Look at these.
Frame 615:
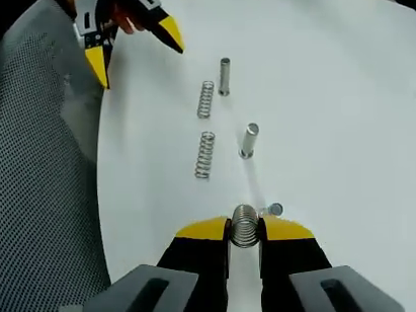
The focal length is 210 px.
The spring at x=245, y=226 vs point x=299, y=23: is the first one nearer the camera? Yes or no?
Yes
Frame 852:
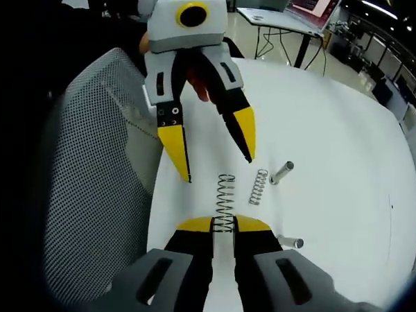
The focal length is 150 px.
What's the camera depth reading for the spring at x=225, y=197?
20 cm
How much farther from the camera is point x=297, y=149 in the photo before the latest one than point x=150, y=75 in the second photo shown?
14 cm
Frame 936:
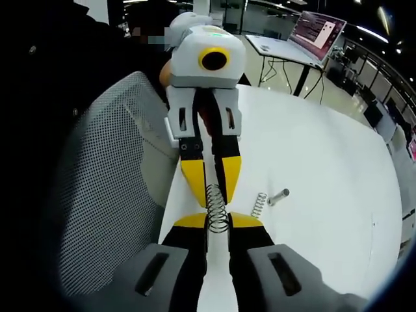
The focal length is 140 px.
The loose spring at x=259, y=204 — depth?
22 cm
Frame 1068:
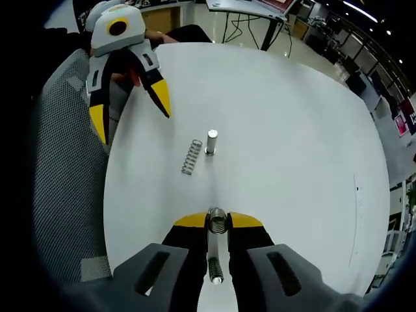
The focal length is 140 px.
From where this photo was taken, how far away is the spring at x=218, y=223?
11 cm
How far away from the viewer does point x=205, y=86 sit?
27 cm
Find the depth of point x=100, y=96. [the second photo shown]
15 cm
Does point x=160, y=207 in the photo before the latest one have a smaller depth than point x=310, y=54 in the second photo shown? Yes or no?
Yes
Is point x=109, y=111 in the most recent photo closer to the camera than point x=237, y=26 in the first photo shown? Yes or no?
Yes
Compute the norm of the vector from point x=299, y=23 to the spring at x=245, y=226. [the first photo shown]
43 cm
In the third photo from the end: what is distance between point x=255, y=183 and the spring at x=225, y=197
5 cm
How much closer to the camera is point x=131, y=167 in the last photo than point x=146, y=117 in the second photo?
4 cm
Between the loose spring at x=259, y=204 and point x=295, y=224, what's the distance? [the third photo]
8 cm
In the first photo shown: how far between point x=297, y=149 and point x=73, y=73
34 cm
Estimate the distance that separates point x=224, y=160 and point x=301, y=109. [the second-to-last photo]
41 cm
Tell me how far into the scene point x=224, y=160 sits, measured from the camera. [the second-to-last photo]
13 cm
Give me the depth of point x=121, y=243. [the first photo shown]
21 cm
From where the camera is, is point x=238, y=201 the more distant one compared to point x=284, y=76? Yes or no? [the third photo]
No
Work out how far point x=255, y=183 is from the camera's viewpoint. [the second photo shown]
21 cm
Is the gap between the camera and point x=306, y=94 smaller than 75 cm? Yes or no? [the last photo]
Yes
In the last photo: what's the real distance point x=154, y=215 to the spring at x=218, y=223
11 cm
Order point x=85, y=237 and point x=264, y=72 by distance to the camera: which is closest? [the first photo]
Point x=85, y=237
